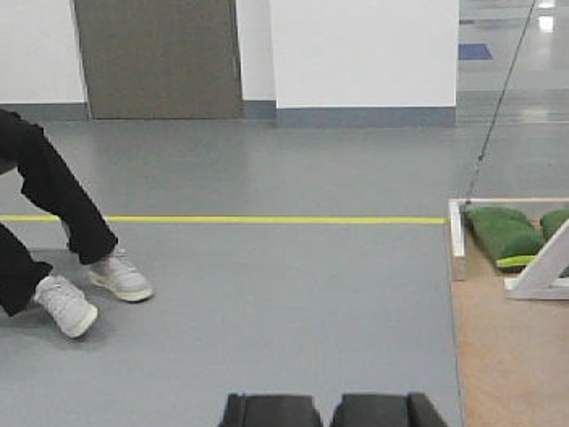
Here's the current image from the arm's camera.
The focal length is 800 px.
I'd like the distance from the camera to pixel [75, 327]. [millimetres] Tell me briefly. In camera coordinates, pixel [75, 327] has a depth of 2169 millimetres.
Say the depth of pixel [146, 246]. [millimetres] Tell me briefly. Pixel [146, 246] is at a depth of 2842 millimetres.
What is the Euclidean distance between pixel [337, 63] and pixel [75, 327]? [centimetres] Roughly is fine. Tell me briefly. Pixel [337, 63] and pixel [75, 327] are 247 centimetres apart.
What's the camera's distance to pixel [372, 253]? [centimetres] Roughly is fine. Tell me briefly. Pixel [372, 253] sits 264 centimetres from the camera.
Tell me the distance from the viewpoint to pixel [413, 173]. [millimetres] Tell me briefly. The distance from the camera to pixel [413, 173] is 3472 millimetres.
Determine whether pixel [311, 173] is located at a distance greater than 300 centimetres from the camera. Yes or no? Yes.
